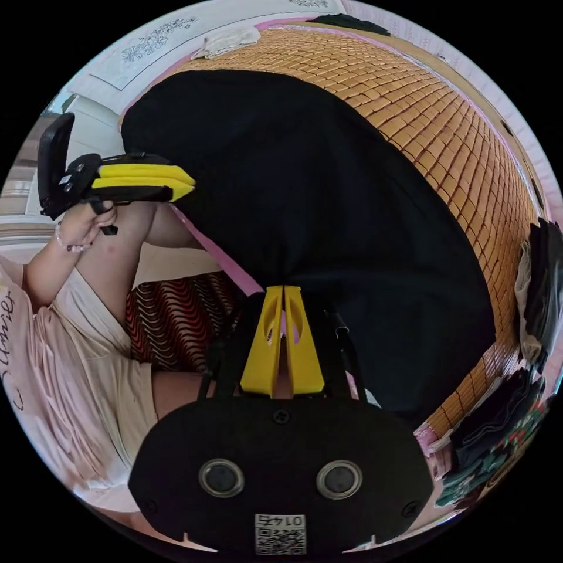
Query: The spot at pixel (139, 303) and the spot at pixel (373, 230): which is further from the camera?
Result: the spot at pixel (139, 303)
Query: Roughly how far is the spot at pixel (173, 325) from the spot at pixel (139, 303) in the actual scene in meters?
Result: 0.084 meters
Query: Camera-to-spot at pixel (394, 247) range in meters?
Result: 0.159 meters
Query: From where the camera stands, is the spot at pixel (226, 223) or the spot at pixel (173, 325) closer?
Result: the spot at pixel (226, 223)
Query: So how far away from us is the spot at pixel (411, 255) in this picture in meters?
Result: 0.155 meters
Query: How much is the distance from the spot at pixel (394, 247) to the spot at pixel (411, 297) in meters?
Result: 0.063 meters
